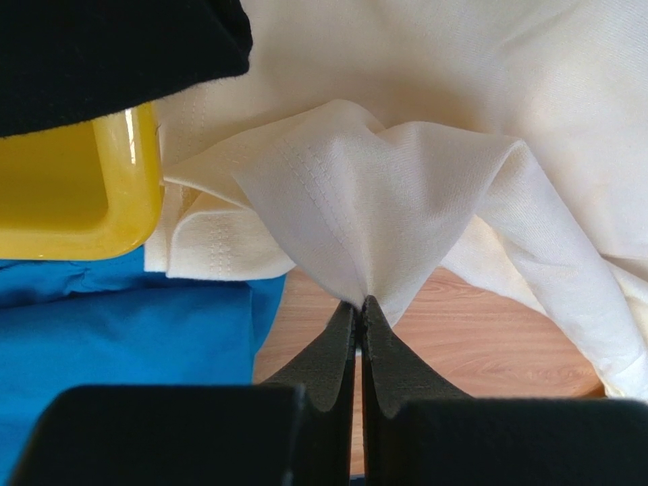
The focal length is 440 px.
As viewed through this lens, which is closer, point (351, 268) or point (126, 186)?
point (126, 186)

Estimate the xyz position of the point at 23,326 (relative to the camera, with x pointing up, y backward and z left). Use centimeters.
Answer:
(-3.4, -18.8, 12.2)

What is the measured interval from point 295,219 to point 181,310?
8.6 centimetres

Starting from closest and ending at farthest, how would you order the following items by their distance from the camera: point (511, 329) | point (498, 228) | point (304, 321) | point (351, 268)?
point (351, 268)
point (498, 228)
point (304, 321)
point (511, 329)

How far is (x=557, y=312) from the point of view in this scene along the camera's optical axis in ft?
0.83

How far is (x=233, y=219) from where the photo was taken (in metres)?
0.16

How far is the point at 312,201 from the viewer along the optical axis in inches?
5.65

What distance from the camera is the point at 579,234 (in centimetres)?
21.0

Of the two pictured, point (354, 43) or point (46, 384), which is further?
point (46, 384)

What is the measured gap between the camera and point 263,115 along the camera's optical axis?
16.5 cm

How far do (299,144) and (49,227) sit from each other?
0.243 feet

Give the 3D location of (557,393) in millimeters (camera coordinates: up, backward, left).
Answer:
(-130, -360, -202)

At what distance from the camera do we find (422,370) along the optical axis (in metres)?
0.08

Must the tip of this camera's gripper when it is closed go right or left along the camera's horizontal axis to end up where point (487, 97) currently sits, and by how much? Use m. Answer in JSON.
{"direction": "right", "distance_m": 0.054}

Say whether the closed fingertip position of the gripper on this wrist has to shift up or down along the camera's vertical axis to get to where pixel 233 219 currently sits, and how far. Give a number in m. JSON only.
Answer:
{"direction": "up", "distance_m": 0.029}

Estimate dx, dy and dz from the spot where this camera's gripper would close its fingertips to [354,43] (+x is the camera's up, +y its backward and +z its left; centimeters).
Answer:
(8.9, -0.2, 0.2)

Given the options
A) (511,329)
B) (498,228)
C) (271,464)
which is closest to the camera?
(271,464)

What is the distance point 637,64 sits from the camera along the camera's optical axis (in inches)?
6.28

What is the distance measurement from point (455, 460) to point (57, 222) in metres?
0.12

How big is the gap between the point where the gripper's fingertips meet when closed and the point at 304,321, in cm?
10.5

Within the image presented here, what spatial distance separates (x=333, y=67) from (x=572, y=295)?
0.19m

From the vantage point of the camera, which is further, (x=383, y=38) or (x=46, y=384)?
(x=46, y=384)

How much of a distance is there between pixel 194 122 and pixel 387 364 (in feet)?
0.38

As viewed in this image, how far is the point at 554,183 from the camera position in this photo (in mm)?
202

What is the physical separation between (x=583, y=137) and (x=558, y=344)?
180mm

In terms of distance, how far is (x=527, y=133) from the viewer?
185mm

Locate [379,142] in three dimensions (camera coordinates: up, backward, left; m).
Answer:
(0.036, -0.154, -0.020)
